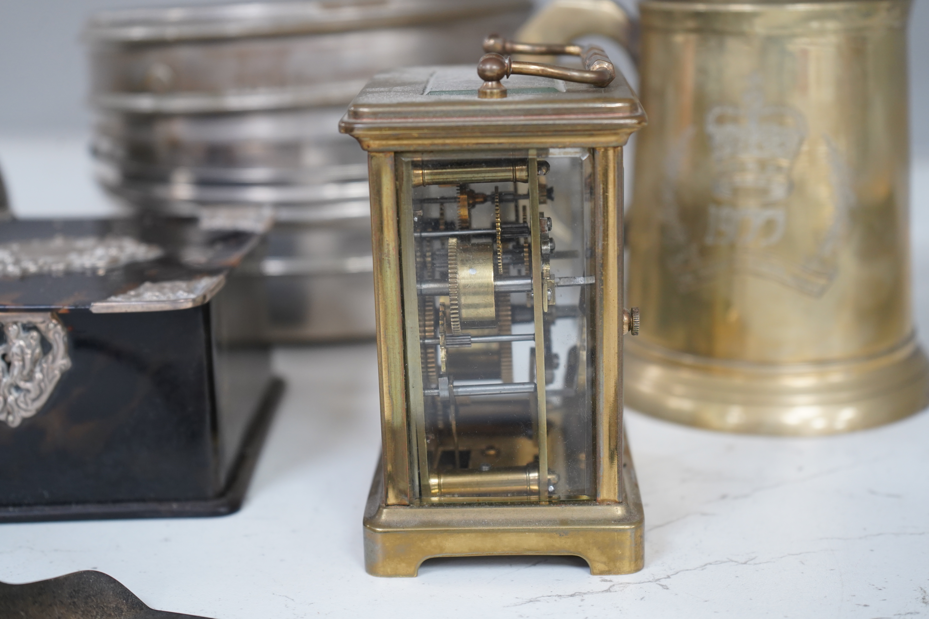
Operator: What is the depth value of the clock brass case frame? Round it.
Robot: About 14 inches.
Operator: In this picture, how far from the camera is the surface at (507, 420)? Round it.
Robot: About 14 inches.
Operator: In three-dimensional space, how far apart are the surface at (900, 471) and the clock brass case frame at (403, 460)? Round it.
Robot: About 6 inches.
Operator: How far off is the clock movement gears from whoever took this picture? Round it.
Robot: About 14 inches.
